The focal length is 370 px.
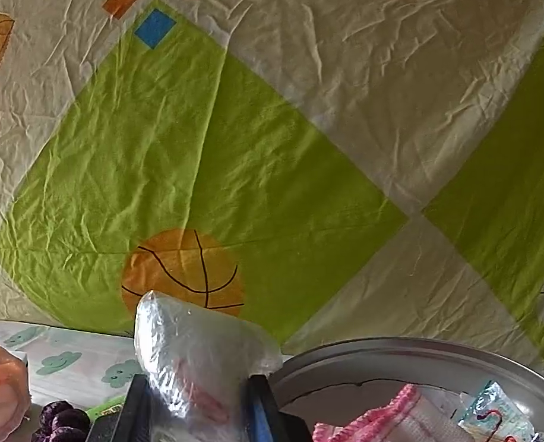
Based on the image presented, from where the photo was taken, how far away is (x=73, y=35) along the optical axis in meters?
0.359

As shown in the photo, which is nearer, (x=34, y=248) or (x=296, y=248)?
(x=296, y=248)

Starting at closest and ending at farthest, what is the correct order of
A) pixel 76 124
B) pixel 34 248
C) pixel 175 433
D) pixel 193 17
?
pixel 175 433 < pixel 193 17 < pixel 76 124 < pixel 34 248

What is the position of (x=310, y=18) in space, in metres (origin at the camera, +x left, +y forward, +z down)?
(-0.048, 0.327, -0.204)

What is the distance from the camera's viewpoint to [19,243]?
0.412 m

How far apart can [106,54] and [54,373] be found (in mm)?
381

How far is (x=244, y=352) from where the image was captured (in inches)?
4.50

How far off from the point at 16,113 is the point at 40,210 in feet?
0.467

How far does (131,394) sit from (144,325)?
0.029 meters

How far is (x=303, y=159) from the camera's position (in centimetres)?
34.8

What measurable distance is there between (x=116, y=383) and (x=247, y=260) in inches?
7.69

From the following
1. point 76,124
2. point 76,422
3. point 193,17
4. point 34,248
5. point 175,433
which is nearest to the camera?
point 175,433

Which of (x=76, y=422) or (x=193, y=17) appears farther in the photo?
(x=193, y=17)

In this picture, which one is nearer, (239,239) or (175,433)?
(175,433)

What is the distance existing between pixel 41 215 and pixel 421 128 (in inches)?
17.62

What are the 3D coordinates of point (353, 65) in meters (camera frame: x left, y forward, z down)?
(-0.084, 0.330, -0.153)

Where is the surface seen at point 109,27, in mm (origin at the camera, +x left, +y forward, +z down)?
(170, 353, -236)

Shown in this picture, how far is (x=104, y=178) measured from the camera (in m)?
0.377

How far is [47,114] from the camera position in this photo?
0.376 meters

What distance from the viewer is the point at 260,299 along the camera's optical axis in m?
0.396

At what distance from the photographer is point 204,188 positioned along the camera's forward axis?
36.4 cm

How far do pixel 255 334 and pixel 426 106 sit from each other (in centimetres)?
30.5

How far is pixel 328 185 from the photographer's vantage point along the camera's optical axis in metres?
0.352
